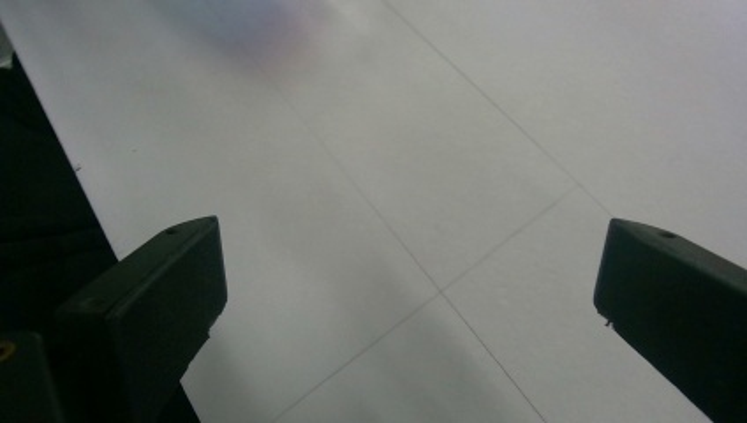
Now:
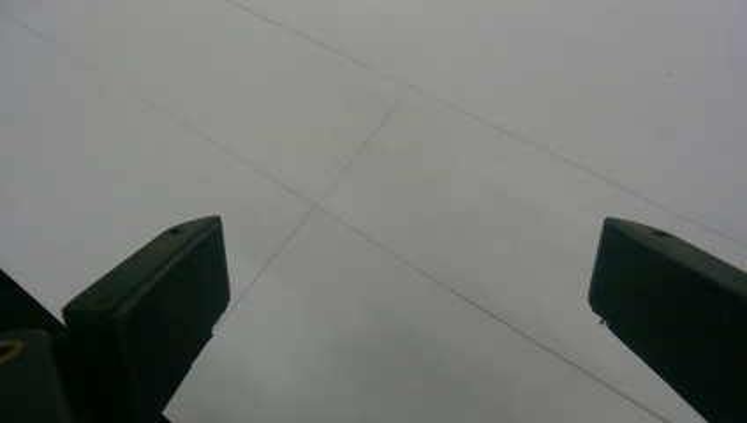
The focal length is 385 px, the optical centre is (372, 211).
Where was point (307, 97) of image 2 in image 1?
[459, 156]
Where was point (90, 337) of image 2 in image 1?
on the gripper
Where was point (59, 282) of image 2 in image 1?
hidden
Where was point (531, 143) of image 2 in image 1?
hidden
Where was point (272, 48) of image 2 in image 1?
[434, 84]
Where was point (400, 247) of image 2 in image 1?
[520, 374]
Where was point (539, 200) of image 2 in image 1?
hidden
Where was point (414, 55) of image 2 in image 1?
[588, 146]
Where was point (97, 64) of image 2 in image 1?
[251, 43]
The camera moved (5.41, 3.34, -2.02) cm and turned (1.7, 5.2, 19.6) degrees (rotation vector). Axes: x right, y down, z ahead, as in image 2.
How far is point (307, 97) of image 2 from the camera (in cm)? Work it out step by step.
In image 1: (459, 156)
Lens distortion: small
Without the rotation = (459, 156) rotated by (-1.7, -5.2, -19.6) degrees = (402, 148)
Disparity in x = 402 - 307 = 95 px
Pixels from centre = 402 - 372 = 30 px
Depth = (focal length × move right - pixels from centre × move ahead) / disparity = (385 × 5.41 - 30 × (-2.02)) / 95 = (2082.85 - (-60.6)) / 95 = 2143.45 / 95 = 22.6 cm
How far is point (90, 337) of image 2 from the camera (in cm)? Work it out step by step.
In image 1: it moves with the camera, so can't triangulate
Estimated depth ≈ 5.7 cm
